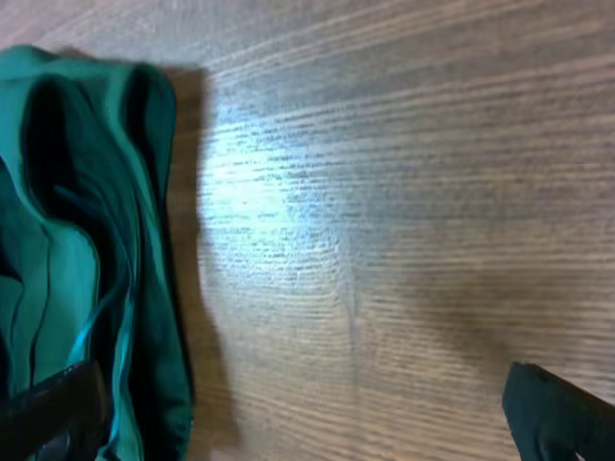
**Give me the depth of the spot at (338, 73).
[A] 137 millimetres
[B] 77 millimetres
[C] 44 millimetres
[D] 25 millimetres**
A

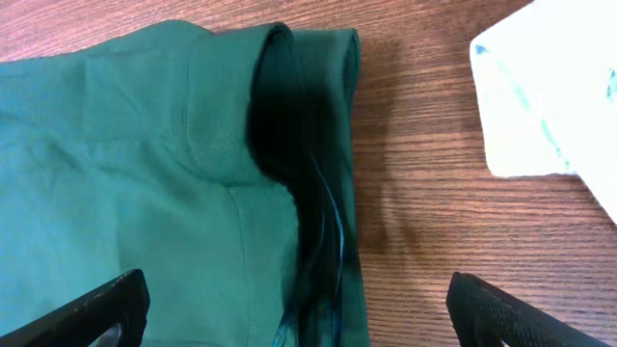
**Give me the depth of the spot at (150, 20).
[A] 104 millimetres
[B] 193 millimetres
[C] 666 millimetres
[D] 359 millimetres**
B

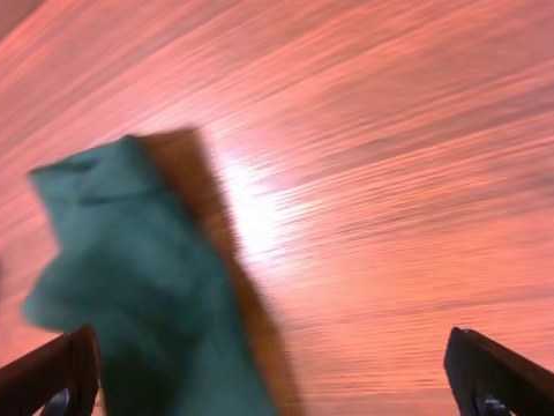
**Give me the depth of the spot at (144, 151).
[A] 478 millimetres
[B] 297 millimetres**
B

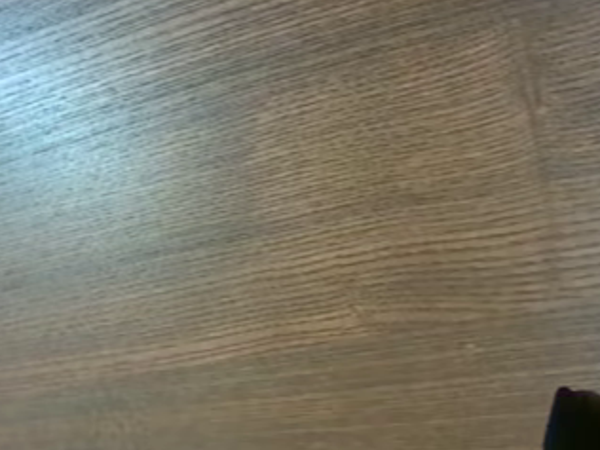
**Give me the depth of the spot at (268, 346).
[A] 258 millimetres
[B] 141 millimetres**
A

